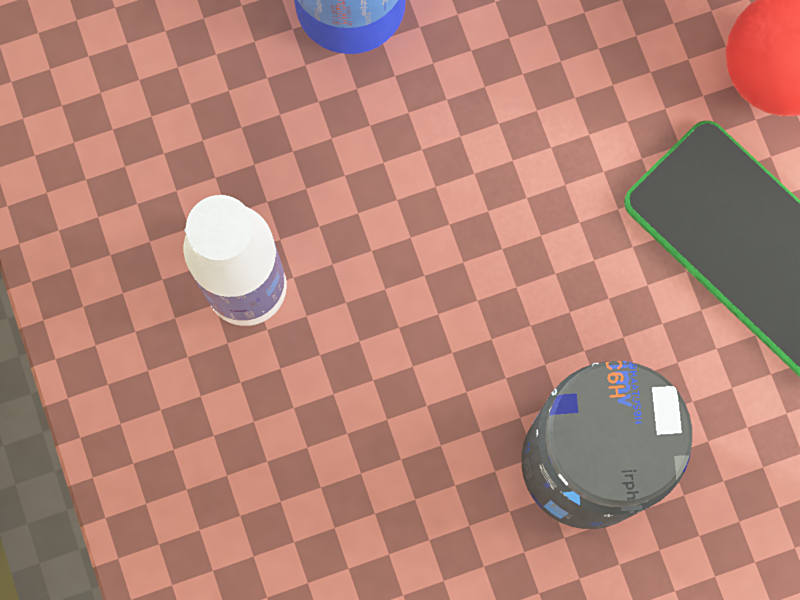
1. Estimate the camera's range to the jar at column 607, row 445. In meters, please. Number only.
0.724
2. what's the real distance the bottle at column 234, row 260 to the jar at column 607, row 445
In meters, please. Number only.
0.186
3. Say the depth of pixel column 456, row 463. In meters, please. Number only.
0.857
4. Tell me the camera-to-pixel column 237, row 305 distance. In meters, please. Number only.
0.817
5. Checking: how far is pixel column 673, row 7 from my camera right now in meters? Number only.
0.905
